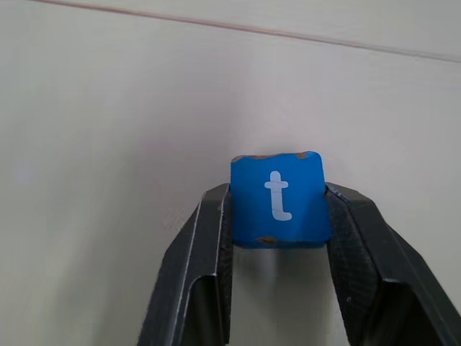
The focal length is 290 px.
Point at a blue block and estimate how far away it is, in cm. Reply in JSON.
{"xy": [277, 190], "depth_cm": 9.6}
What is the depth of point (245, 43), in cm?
14.6
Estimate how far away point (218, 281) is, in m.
0.061
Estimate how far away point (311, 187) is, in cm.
9.5
